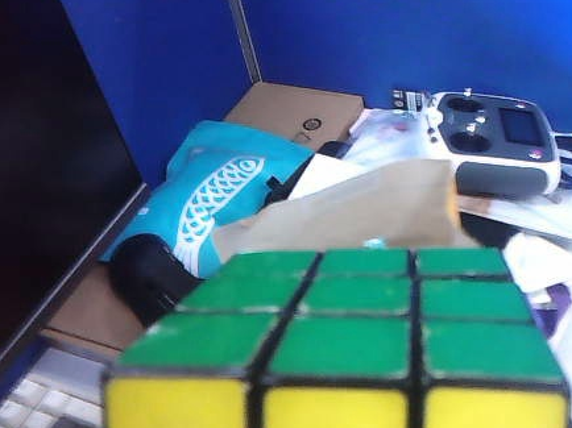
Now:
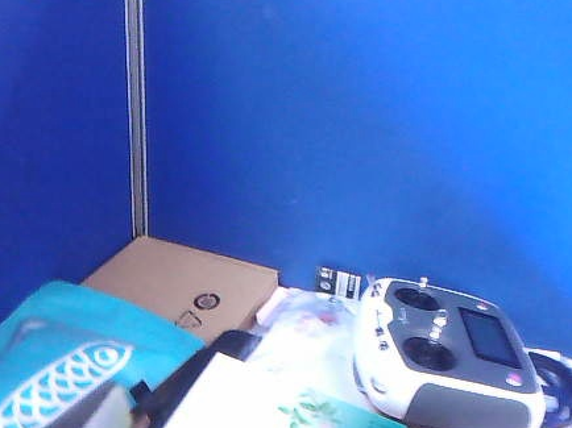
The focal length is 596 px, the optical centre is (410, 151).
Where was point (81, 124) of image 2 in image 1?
[192, 3]
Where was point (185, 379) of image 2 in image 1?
[298, 172]
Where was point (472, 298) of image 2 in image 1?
[510, 99]
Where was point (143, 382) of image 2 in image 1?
[273, 177]
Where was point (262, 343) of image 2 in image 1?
[353, 147]
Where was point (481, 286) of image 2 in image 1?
[518, 88]
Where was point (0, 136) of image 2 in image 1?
[141, 23]
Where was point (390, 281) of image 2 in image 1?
[443, 94]
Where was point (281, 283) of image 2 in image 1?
[366, 106]
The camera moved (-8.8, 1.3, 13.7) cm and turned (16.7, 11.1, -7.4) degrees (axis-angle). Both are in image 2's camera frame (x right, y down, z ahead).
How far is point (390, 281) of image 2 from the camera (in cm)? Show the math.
In image 1: (443, 94)
Lens distortion: small
With the camera's turn undone = (443, 94) rotated by (-16.7, -11.1, 7.4) degrees = (322, 267)
Disparity in x = 322 - 390 = -68 px
Pixels from centre = 322 - 410 = -88 px
Depth = (focal length * move right - pixels from centre * move ahead) / disparity = (596 * (-8.8) - (-88) * 13.7) / (-68) = (-5244.8 - (-1205.6)) / (-68) = -4039.2 / (-68) = 59.4 cm
